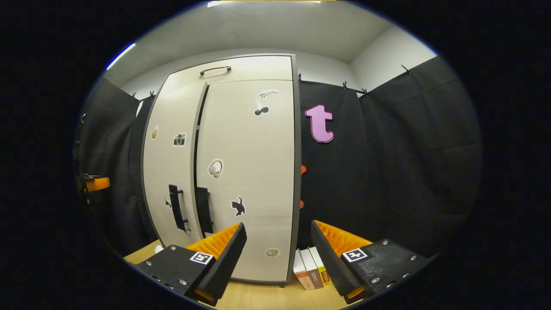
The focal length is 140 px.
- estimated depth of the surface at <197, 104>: 33.7 cm
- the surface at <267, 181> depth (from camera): 34.1 cm
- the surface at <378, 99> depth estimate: 81.9 cm
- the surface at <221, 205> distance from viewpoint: 32.0 cm
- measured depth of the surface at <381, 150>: 79.9 cm
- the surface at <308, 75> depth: 140.0 cm
